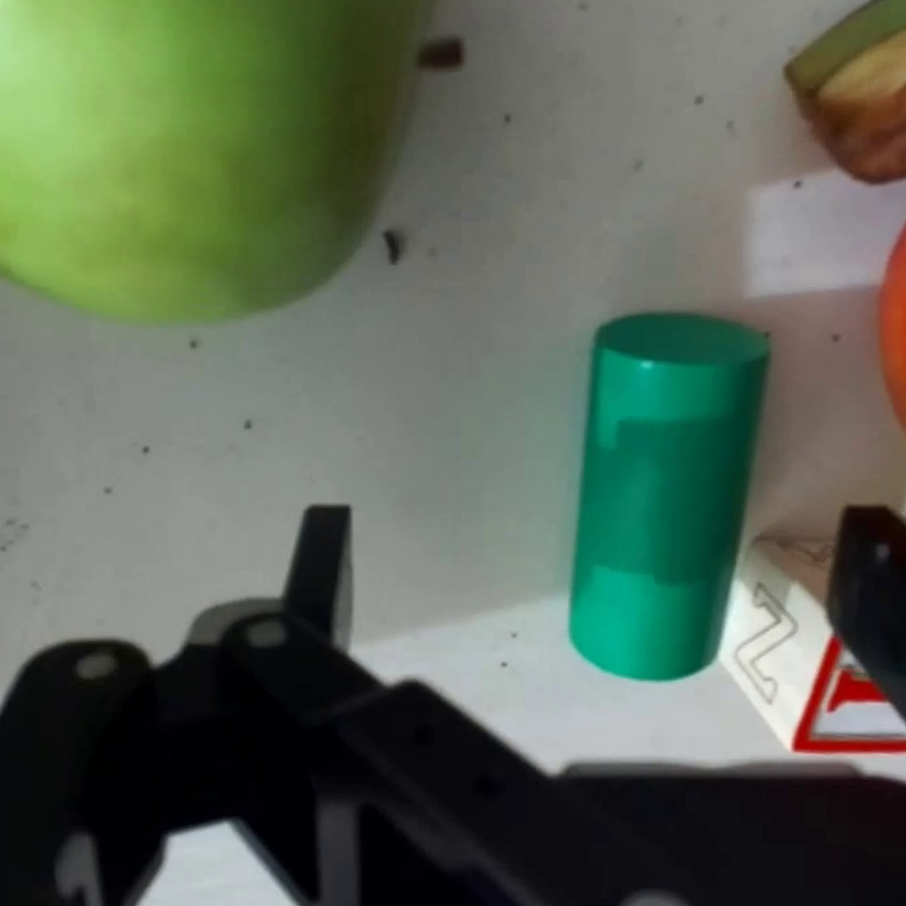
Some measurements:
1. I'm curious how wide the green cylinder at column 665, row 501 is. In centimetres, please. Digits only.
2.8
2. I'm curious how long the green cylinder at column 665, row 501 is. In centimetres, please. Digits only.
6.6
3. The green apple at column 115, row 126 or the white letter block at column 769, row 642: which one is nearer the camera?
green apple
